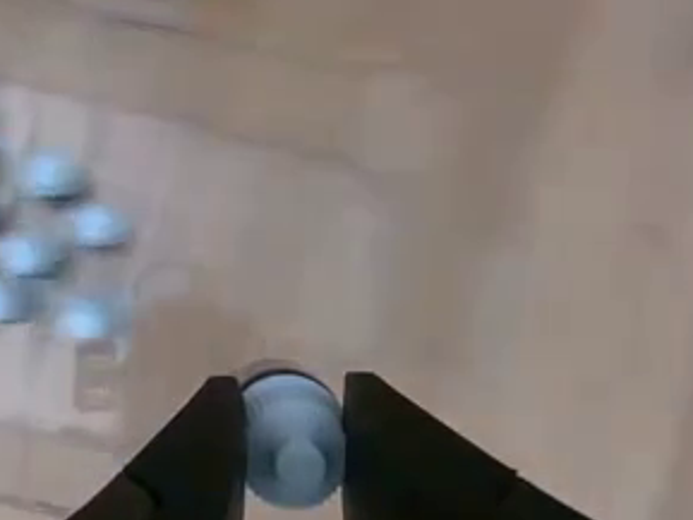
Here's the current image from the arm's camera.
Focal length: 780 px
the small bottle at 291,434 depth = 9.2 cm.
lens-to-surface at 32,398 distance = 30.8 cm.
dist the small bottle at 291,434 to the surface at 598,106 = 32.9 cm.
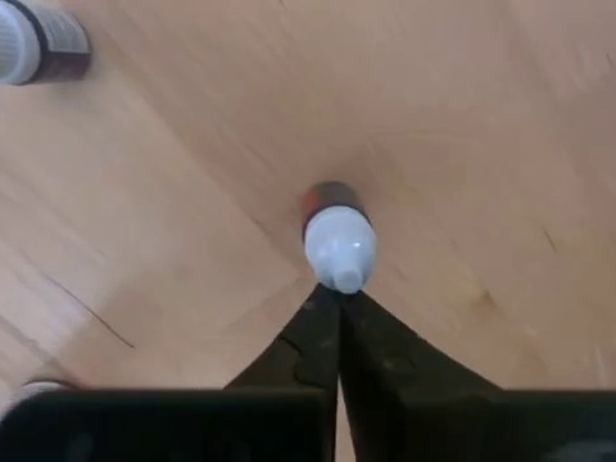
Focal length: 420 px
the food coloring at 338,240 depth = 9.9 cm.
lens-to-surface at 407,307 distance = 15.0 cm.
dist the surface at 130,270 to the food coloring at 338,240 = 8.3 cm.
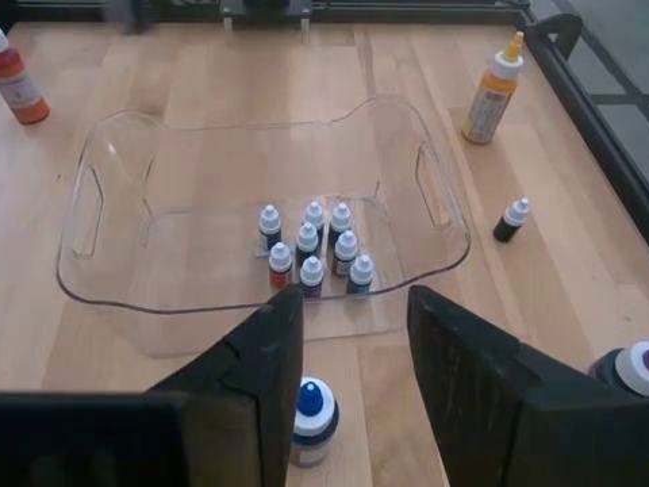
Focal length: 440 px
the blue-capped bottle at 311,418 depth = 23.1 cm.
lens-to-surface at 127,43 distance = 58.7 cm.
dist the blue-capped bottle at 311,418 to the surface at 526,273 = 26.3 cm.
